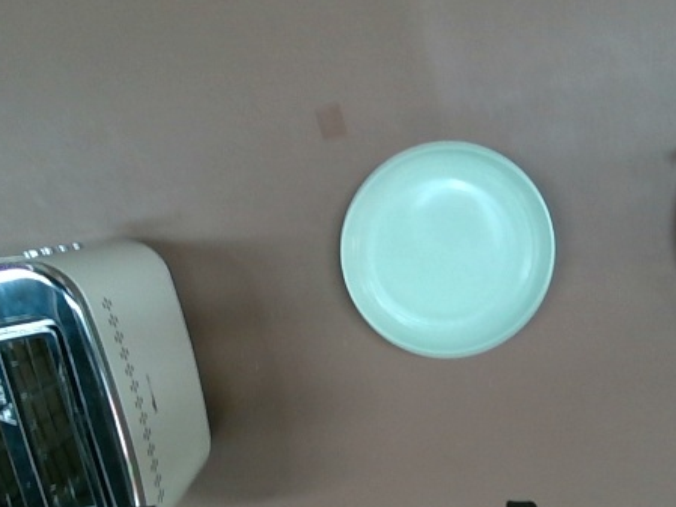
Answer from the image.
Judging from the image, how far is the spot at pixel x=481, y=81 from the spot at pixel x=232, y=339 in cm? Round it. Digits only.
35
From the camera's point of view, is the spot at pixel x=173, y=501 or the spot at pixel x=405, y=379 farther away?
spot at pixel x=405, y=379
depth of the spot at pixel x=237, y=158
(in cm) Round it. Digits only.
57
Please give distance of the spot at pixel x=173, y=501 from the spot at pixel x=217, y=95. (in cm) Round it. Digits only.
37
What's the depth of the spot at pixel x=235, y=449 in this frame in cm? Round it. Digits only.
60
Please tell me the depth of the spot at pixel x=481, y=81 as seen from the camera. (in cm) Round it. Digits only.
55
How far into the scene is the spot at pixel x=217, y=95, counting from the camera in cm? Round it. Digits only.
57
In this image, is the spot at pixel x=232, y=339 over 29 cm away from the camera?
yep
